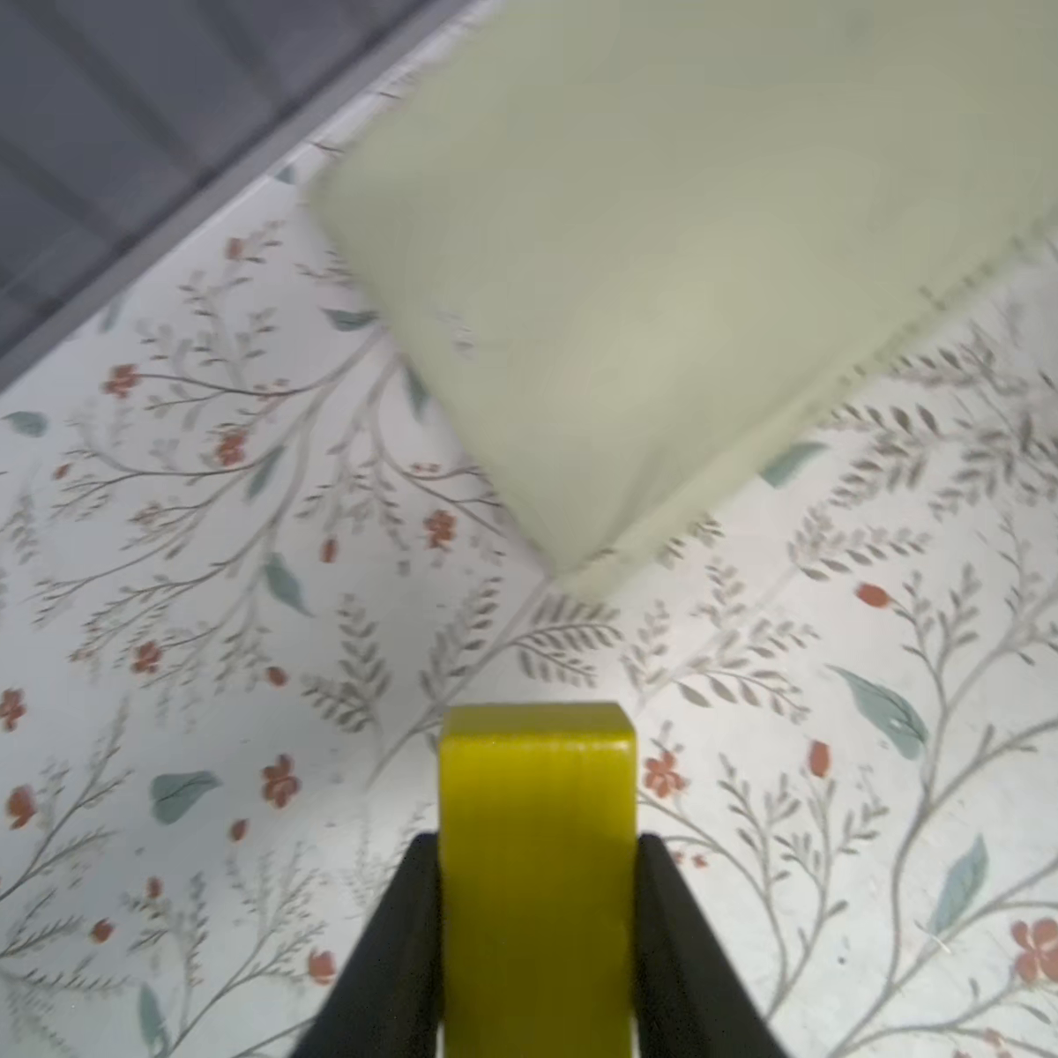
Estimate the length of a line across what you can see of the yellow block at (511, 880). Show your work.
Physical size ≈ 2.6 cm
Edges: (441, 880), (632, 880)
Size in pixels = 632 − 441 = 191 px
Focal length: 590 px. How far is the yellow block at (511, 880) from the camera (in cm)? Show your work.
Distance = focal length × physical size / size in pixels = 590 × 2.6 / 191 = 8.0 cm
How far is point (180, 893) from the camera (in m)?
0.226
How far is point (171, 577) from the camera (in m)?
0.253
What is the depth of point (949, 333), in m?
0.194
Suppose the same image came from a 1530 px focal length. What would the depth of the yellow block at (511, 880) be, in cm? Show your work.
Distance = focal length × physical size / size in pixels = 1530 × 2.6 / 191 = 20.8 cm
